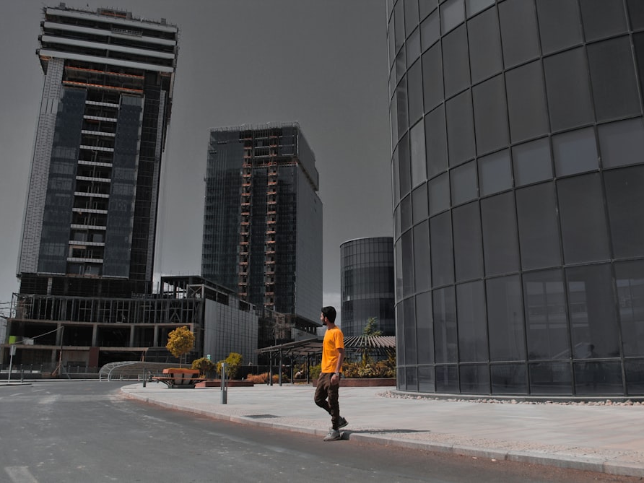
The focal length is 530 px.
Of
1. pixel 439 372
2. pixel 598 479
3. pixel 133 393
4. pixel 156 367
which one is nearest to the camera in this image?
pixel 598 479

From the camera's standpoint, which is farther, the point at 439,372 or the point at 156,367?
the point at 156,367

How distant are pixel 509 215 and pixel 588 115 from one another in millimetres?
3553

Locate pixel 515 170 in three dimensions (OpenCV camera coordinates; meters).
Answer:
(5.94, -2.17, 16.08)

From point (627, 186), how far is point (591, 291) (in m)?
3.00

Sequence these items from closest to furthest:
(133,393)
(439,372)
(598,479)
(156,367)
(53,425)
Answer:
1. (598,479)
2. (53,425)
3. (439,372)
4. (133,393)
5. (156,367)

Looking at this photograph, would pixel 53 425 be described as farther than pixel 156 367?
No

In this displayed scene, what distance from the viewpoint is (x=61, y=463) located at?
19.8ft

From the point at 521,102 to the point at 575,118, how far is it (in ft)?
5.85

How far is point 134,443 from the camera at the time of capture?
773 centimetres

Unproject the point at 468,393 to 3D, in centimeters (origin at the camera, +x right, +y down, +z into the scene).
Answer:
(450, 466, 1604)

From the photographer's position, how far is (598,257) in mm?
14087

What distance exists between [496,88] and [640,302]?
309 inches

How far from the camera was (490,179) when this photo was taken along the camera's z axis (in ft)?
54.7

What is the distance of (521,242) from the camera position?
1557 centimetres

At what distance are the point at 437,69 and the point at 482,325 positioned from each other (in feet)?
30.9

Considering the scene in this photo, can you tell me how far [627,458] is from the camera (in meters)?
5.64

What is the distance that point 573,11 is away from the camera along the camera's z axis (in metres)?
15.6

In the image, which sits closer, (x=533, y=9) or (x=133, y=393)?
(x=533, y=9)

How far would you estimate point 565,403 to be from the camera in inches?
530

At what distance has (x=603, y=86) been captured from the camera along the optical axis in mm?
14916

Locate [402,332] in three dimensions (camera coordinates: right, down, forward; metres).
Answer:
(3.12, 3.52, 20.39)

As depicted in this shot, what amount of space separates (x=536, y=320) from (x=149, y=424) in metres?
10.5
